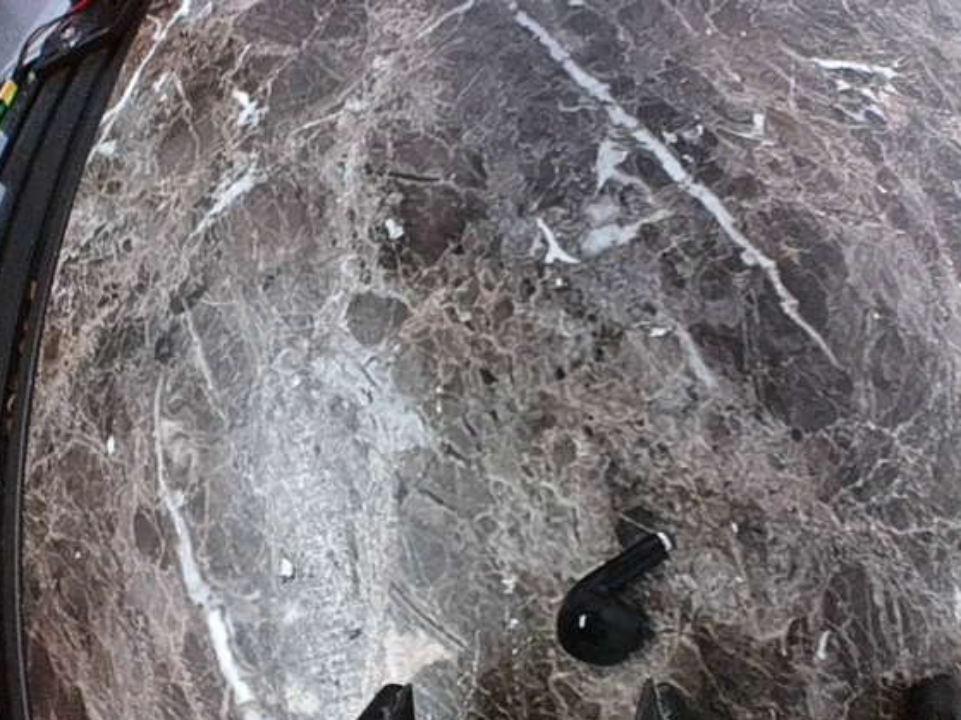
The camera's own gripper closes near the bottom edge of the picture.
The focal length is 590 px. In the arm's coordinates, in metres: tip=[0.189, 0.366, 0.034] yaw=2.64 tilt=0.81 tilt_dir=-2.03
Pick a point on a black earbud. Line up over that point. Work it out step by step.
Black earbud: pixel (602, 628)
Going straight down, the gripper lands at: (531, 698)
Gap right in the picture ≈ 0.015 m
Gap up in the picture ≈ 0.015 m
Picture right, in the arm's axes = (cos(yaw), sin(yaw)) = (cos(2.64), sin(2.64)) = (-0.877, 0.481)
Picture up, in the arm's axes = (-sin(yaw), cos(yaw)) = (-0.481, -0.877)
Move = gap right × picture right + gap up × picture up = 0.015 × (-0.877, 0.481) + 0.015 × (-0.481, -0.877) = (-0.020, -0.006) m
New position = tip + move = (0.189, 0.366) + (-0.020, -0.006) = (0.169, 0.360) m
Length of the move = √((-0.020)² + (-0.006)²) = 0.021 m
Lined up already (within 0.02 m)? 0.021 ≥ 0.02, so no
